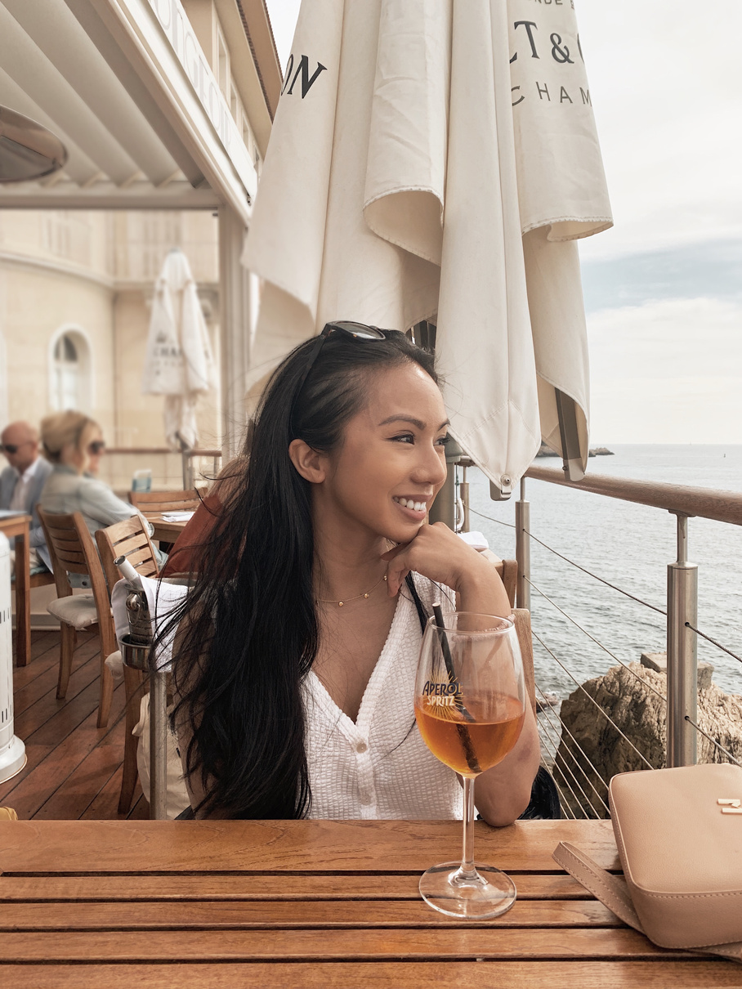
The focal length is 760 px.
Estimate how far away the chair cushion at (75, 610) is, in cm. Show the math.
Endpoints: (47, 610), (96, 610)
Real size ≈ 21.3 cm
Apparent size = 96 − 47 = 49 px
Distance = focal length × real size / apparent size = 760 × 21.3 / 49 = 330.4 cm
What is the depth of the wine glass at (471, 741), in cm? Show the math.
Endpoints: (469, 611), (469, 918)
Real size ≈ 24.1 cm
Apparent size = 918 − 611 = 307 px
Distance = focal length × real size / apparent size = 760 × 24.1 / 307 = 59.7 cm
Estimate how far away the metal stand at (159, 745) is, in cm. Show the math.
Endpoints: (158, 671), (158, 819)
Real size ≈ 22.8 cm
Apparent size = 819 − 671 = 148 px
Distance = focal length × real size / apparent size = 760 × 22.8 / 148 = 117.1 cm
